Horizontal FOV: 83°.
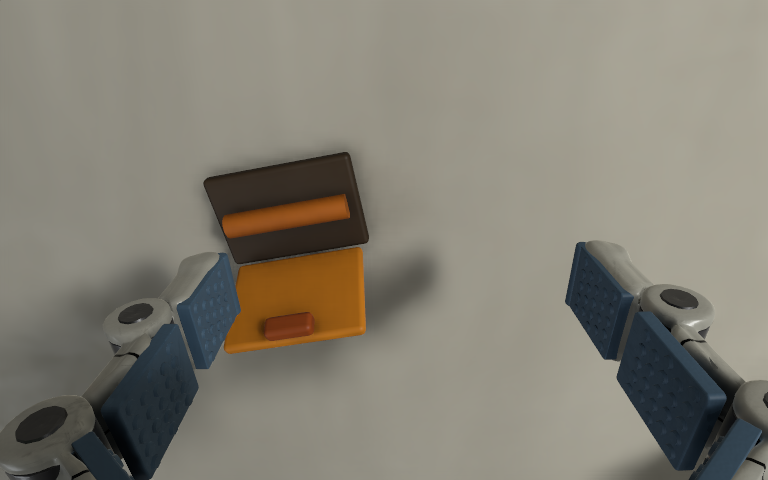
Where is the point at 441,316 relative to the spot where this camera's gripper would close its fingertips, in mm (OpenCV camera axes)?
(22, 25, 71)

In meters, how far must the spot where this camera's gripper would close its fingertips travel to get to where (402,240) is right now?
0.053

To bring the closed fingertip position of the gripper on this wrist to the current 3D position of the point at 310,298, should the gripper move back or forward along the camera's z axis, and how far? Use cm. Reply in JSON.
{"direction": "forward", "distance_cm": 2.9}

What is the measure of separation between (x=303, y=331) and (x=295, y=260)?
1.49 inches

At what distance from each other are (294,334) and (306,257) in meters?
0.038

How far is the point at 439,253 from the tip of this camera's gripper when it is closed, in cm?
5.8

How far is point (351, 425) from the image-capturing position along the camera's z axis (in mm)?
247

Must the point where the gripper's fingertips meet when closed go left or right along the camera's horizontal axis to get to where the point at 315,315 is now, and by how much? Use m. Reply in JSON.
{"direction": "left", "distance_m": 0.031}

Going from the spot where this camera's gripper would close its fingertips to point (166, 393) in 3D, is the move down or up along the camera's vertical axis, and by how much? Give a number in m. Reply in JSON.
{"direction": "down", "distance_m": 0.024}

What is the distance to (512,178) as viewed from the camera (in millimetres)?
177

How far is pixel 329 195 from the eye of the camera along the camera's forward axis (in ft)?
0.573

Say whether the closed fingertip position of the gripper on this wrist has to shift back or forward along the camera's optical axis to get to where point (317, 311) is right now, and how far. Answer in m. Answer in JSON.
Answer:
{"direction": "forward", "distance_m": 0.025}

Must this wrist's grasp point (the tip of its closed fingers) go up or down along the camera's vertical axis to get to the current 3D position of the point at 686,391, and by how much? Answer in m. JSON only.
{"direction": "down", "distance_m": 0.018}

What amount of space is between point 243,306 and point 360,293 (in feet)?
0.154

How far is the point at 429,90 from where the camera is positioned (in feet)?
0.529

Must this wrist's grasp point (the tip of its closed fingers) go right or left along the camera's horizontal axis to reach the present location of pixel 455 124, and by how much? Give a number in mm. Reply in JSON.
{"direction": "right", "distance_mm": 22}

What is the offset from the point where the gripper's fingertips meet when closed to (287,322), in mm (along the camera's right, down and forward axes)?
(-40, 18, 17)

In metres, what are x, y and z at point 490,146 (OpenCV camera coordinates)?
(0.042, -0.037, 0.171)

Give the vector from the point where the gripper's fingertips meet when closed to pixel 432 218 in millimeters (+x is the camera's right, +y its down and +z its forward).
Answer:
(15, -21, 46)

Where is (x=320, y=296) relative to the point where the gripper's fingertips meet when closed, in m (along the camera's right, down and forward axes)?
(-0.030, 0.010, 0.029)
